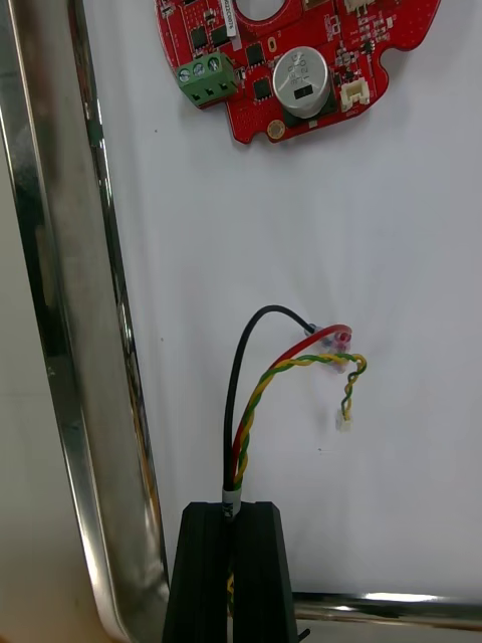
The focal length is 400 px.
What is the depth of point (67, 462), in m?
0.150
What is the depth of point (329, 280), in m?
0.149
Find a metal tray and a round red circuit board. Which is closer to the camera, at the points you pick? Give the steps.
Metal tray: at (60, 301), depth ≈ 13.5 cm
Round red circuit board: at (290, 60), depth ≈ 11.1 cm
Comparison: 11.1 < 13.5
Closer: round red circuit board
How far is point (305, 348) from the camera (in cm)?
15.6
